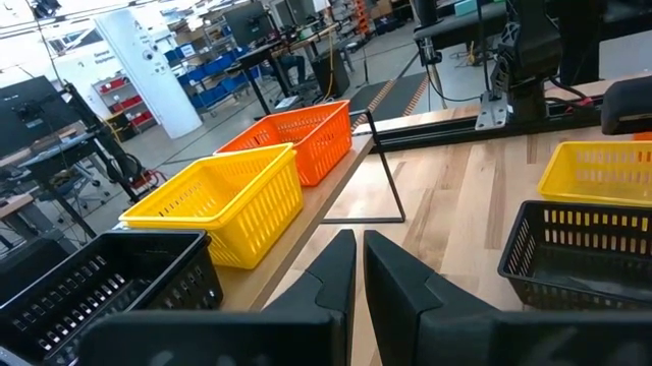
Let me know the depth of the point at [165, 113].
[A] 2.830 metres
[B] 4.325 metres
[B]
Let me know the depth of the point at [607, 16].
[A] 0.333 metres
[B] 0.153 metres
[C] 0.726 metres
[C]
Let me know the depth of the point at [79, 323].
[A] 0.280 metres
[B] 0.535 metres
[A]
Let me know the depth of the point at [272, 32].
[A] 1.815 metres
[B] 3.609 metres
[B]
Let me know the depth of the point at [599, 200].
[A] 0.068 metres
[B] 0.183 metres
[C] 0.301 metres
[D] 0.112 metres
[C]
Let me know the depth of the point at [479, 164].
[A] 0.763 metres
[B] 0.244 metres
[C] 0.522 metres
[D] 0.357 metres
[C]
